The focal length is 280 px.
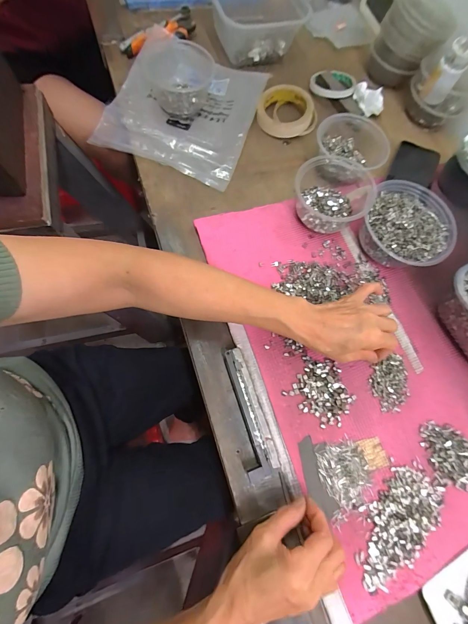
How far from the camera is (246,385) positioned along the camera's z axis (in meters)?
0.348

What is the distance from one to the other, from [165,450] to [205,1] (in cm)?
87.7

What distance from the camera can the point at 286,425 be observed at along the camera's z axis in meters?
0.357

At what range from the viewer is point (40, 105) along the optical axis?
1.765ft

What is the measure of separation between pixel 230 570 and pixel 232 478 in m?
0.086

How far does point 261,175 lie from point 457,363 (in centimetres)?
42.0

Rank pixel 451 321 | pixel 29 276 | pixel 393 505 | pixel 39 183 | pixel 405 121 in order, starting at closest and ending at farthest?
1. pixel 29 276
2. pixel 393 505
3. pixel 451 321
4. pixel 39 183
5. pixel 405 121

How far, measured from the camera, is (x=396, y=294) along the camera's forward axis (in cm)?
42.9

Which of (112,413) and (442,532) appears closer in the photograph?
(442,532)

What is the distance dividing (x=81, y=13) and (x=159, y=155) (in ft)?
1.370

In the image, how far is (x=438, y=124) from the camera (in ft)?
1.766

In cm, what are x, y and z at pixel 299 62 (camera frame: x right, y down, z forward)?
(12.8, -48.9, 55.4)

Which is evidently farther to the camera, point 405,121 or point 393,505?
point 405,121

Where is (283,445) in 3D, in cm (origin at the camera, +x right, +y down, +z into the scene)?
(6.1, 16.5, 34.9)

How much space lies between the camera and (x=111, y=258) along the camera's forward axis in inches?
10.82

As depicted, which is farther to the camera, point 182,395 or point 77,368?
point 182,395

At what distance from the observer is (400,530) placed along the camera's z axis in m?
0.326

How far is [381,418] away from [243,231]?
0.322 m

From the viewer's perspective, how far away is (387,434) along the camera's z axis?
36.5 cm

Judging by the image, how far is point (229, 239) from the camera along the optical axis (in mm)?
422

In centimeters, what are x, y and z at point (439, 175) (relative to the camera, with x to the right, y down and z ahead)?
(36.2, -24.0, 49.9)

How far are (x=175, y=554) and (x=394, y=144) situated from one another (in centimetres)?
107.6

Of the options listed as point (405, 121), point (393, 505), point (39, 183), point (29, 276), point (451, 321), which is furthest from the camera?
point (405, 121)
